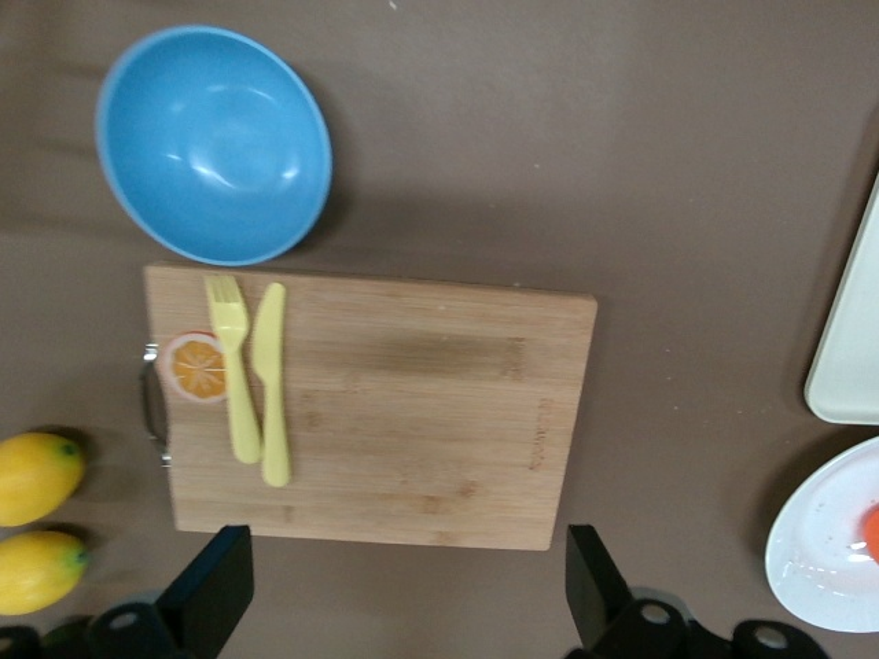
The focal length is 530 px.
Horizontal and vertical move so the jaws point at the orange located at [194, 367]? I'd say 0.179 metres left and 0.017 metres up.
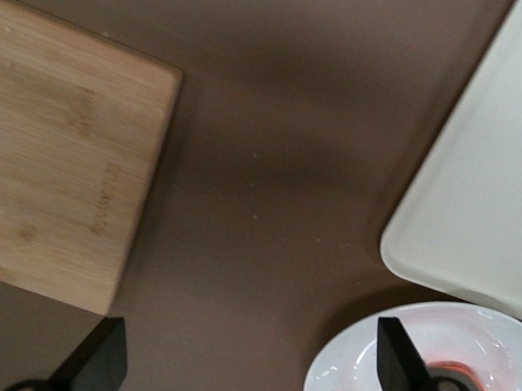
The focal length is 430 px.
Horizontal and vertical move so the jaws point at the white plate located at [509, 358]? I'd say 0.218 metres right and 0.131 metres down.
